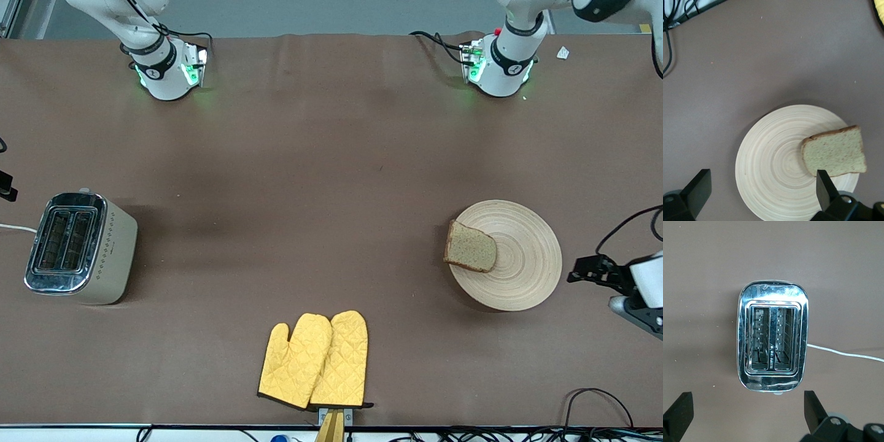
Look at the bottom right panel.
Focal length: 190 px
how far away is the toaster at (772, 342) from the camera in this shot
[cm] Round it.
Estimated at 42 centimetres.

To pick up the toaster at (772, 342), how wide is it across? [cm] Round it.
My estimate is 16 centimetres.

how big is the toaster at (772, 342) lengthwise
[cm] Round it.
I'd guess 25 centimetres.

